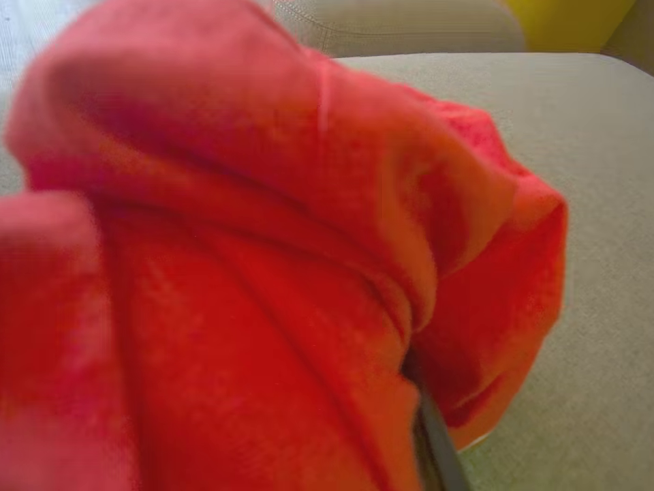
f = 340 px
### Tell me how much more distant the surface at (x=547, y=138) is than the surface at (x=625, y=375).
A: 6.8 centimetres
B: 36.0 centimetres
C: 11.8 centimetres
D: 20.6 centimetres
C: 11.8 centimetres

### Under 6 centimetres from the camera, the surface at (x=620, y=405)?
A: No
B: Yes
A: No

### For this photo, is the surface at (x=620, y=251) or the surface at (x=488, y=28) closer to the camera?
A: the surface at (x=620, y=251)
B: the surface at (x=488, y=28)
A: the surface at (x=620, y=251)

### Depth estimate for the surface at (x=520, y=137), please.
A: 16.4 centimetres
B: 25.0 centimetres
B: 25.0 centimetres

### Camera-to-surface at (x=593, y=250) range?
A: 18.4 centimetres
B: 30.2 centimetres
A: 18.4 centimetres

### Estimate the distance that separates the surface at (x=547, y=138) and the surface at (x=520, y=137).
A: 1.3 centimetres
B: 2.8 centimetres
B: 2.8 centimetres

